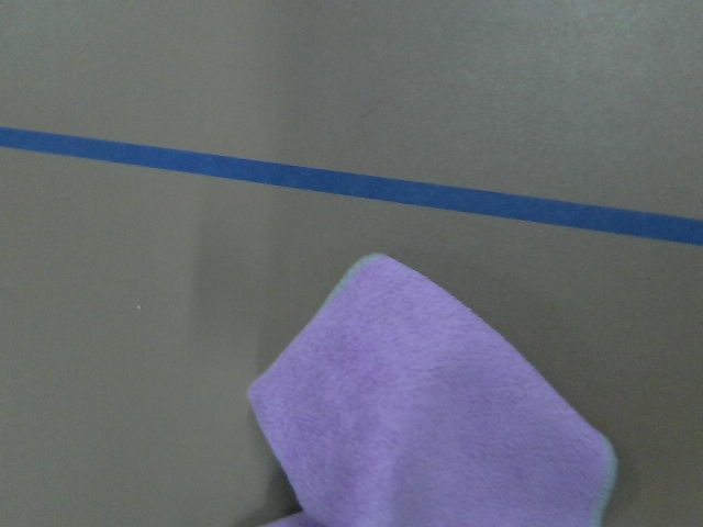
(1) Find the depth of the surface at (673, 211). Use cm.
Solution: 20.1
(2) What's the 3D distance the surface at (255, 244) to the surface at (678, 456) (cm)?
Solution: 19.3
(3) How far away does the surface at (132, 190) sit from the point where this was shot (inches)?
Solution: 9.6
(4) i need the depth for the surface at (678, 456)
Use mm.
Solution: 196
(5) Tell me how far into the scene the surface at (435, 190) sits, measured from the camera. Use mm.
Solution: 217
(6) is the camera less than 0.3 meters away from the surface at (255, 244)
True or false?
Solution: True.
